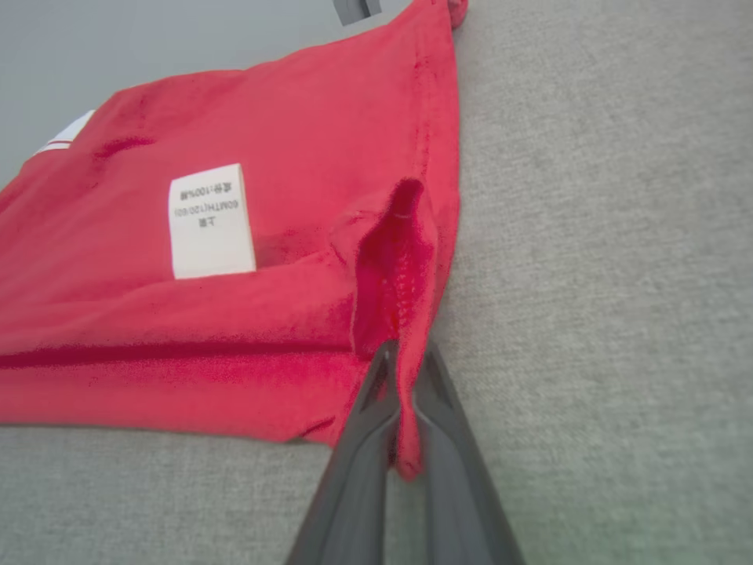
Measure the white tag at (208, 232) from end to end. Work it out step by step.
Actual size ≈ 3.1 cm
Edge pixels: (200, 172), (215, 274)
Apparent size = √((215 − 200)² + (274 − 172)²) = 103 px
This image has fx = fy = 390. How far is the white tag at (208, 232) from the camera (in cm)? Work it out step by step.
Distance = focal length × actual size ÷ apparent size = 390 × 3.1 ÷ 103 = 11.7 cm
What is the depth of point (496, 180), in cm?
12.7
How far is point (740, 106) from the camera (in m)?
0.114
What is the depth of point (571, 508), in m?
0.078
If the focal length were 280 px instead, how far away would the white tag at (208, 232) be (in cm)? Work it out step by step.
Distance = focal length × actual size ÷ apparent size = 280 × 3.1 ÷ 103 = 8.4 cm
